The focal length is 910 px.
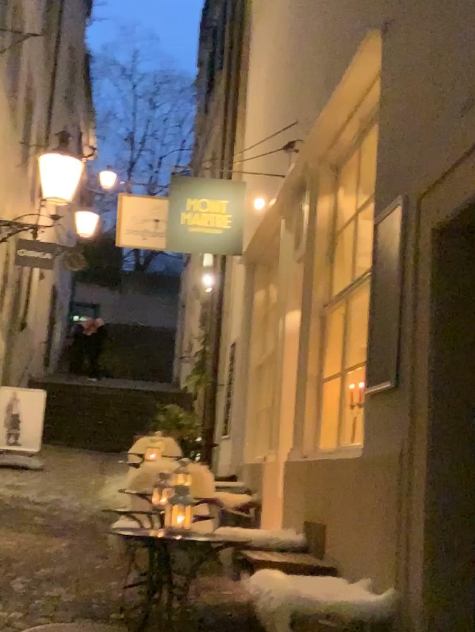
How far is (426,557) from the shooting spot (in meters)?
3.13

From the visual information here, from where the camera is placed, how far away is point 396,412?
11.2 ft

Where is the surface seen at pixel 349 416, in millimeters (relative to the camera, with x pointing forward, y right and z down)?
(3981, 494, 445)

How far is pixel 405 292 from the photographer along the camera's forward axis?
3391 mm

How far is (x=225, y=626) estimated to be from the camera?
464 cm

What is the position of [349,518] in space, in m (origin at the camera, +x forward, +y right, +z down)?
(3.82, 0.48, 0.86)

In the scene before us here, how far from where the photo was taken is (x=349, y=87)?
4507 millimetres

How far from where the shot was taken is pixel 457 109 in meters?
3.08

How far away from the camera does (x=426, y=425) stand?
10.6ft

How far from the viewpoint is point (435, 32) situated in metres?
3.39

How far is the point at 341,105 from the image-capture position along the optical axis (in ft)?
15.2

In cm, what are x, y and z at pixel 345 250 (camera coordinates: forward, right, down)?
(432, 51, -31)
